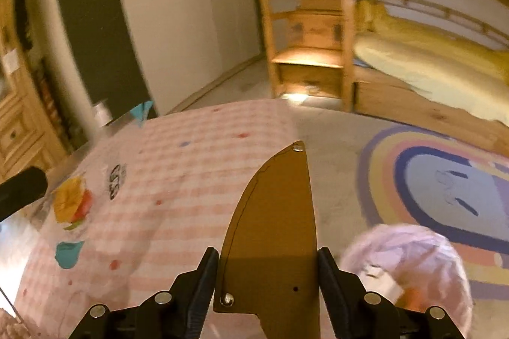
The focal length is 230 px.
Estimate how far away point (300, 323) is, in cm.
9.7
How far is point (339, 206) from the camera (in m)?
0.771
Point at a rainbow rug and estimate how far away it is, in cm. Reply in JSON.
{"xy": [419, 160], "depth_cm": 87.9}
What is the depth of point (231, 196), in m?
0.267
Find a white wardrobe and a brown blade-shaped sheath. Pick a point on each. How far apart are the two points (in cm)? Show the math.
White wardrobe: pixel (207, 18), depth ≈ 132.7 cm
Brown blade-shaped sheath: pixel (267, 267), depth ≈ 11.0 cm
Offset across the image ≈ 145.8 cm
Depth offset = 132.7 - 11.0 = 121.7 cm
Total distance = sqrt(offset across the image^2 + depth offset^2) = sqrt(145.8^2 + 121.7^2) = 189.9 cm
